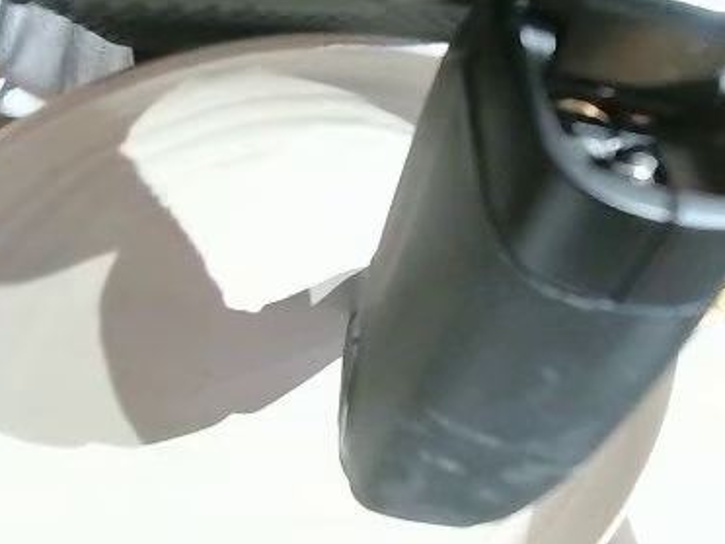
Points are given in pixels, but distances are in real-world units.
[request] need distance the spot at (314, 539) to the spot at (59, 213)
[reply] About 10.9 centimeters.
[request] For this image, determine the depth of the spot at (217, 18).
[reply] About 7.8 centimeters.
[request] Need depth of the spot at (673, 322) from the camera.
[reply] About 5.7 centimeters.
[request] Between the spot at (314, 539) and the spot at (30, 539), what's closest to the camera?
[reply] The spot at (30, 539).
